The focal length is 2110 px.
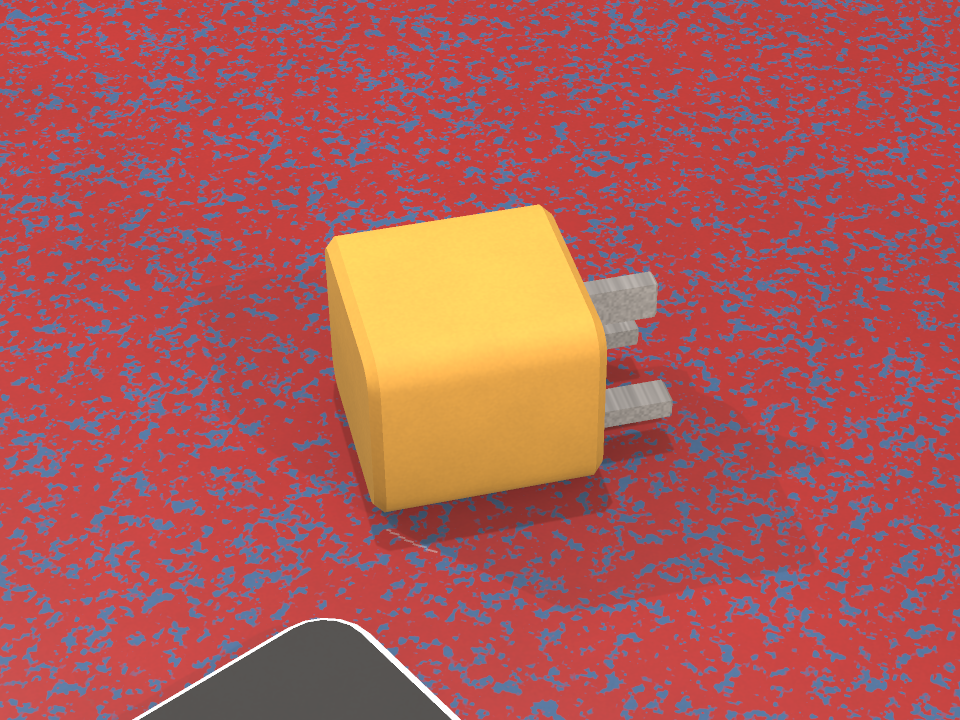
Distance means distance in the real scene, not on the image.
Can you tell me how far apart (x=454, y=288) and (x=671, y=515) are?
5.9 cm

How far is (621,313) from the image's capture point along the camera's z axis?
401 millimetres

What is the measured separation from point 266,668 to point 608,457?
0.281ft

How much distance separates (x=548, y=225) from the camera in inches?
15.75

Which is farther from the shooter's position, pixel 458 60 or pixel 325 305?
pixel 458 60

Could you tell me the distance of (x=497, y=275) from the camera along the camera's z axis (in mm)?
389

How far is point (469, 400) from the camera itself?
14.85 inches

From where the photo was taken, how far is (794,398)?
419 mm

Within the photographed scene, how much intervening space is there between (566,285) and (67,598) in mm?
107

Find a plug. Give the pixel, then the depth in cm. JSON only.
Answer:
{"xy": [479, 355], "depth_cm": 37.4}

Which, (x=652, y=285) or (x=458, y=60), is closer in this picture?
(x=652, y=285)

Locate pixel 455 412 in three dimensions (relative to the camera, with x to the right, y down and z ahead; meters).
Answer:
(-0.004, 0.009, 0.378)

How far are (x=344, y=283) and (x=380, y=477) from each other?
0.119ft

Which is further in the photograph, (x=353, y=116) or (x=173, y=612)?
(x=353, y=116)

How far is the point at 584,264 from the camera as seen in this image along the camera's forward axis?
0.452 metres

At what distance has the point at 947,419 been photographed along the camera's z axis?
41.4 centimetres

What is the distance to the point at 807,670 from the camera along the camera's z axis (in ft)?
1.198

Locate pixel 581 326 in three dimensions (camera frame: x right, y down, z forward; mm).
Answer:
(18, -6, 378)
